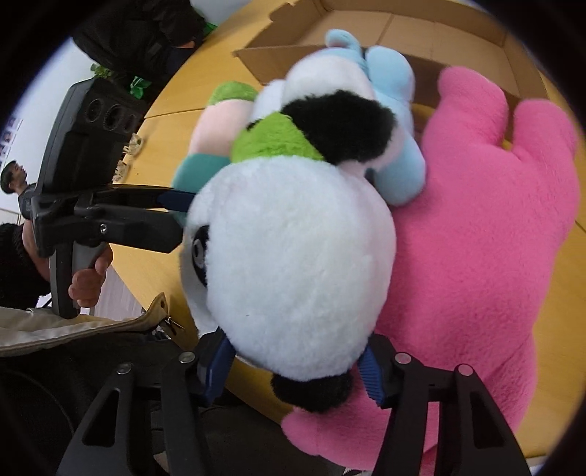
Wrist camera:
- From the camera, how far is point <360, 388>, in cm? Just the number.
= 10.5
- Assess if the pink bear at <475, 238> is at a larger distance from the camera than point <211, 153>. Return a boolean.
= false
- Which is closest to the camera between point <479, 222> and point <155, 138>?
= point <479, 222>
